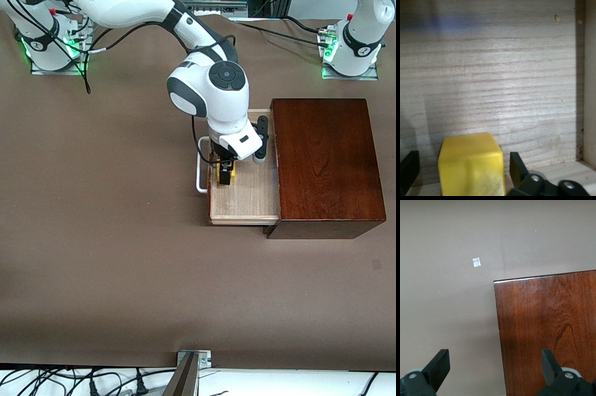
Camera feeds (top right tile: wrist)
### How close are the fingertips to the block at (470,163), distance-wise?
Estimated at 4.5 cm.

